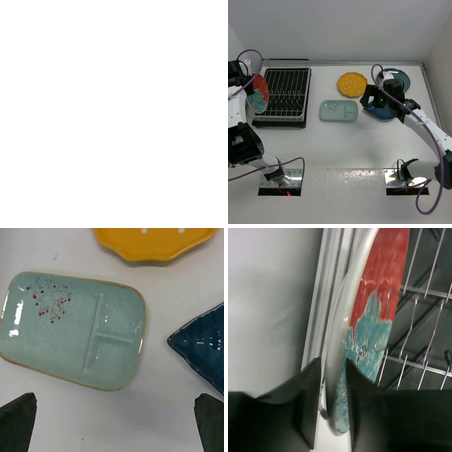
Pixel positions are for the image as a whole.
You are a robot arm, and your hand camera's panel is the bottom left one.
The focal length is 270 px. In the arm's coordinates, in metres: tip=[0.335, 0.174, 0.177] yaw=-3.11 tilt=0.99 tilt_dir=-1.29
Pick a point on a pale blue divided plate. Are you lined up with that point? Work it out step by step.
Pale blue divided plate: pixel (72, 331)
Going straight down, the gripper lands at: (170, 390)
Offset right in the picture ~ -0.131 m
Offset up in the picture ~ 0.082 m
Picture right, in the arm's axes = (cos(yaw), sin(yaw)) = (cos(-3.11), sin(-3.11)) = (-1.000, -0.032)
Picture up, in the arm's axes = (-sin(yaw), cos(yaw)) = (0.032, -1.000)
Move = offset right * picture right + offset up * picture up = -0.131 * (-1.000, -0.032) + 0.082 * (0.032, -1.000) = (0.134, -0.078) m
Goal = tip + move = (0.335, 0.174) + (0.134, -0.078) = (0.469, 0.096) m
Length of the move = sqrt(0.134**2 + (-0.078)**2) = 0.155 m
Lined up (within 0.02 m)? 0.155 >= 0.02, so no
